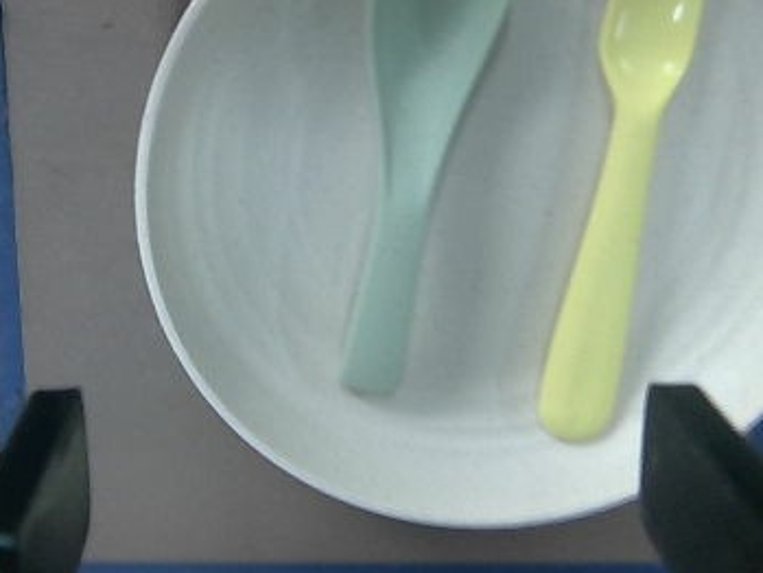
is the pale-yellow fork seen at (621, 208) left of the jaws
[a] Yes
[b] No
b
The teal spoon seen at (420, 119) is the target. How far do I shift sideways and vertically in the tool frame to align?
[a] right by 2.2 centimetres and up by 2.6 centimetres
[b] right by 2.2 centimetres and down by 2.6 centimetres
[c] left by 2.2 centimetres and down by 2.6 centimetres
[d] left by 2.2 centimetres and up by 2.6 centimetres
a
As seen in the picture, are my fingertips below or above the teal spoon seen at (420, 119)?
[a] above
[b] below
b
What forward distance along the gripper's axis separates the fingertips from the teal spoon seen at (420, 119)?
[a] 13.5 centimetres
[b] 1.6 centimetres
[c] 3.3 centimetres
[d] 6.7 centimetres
a
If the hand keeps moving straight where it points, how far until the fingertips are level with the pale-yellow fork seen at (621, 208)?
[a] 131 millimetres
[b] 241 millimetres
a
